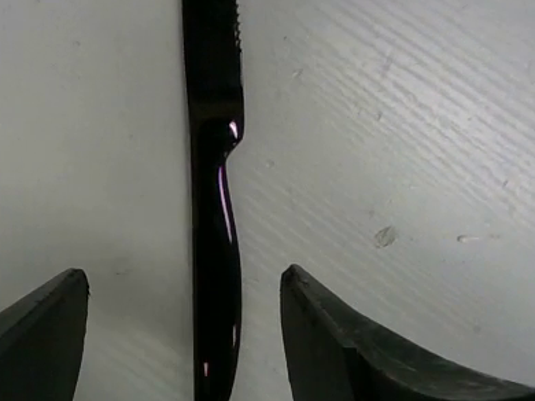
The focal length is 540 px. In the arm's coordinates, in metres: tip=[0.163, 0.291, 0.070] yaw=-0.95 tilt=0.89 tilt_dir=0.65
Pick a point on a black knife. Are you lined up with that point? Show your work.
Black knife: pixel (213, 51)
Where the gripper would land, going straight down: (192, 266)
Error right in the image ~ 0.008 m
Error up in the image ~ 0.073 m
Image right, in the arm's axes = (cos(yaw), sin(yaw)) = (cos(-0.95), sin(-0.95)) = (0.582, -0.813)
Image up, in the arm's axes = (-sin(yaw), cos(yaw)) = (0.813, 0.582)
Move = error right * image right + error up * image up = 0.008 * (0.582, -0.813) + 0.073 * (0.813, 0.582) = (0.064, 0.036) m
Goal = tip + move = (0.163, 0.291) + (0.064, 0.036) = (0.227, 0.327) m
Length of the move = sqrt(0.064**2 + 0.036**2) = 0.073 m
Lined up (within 0.02 m)? 0.073 >= 0.02, so no
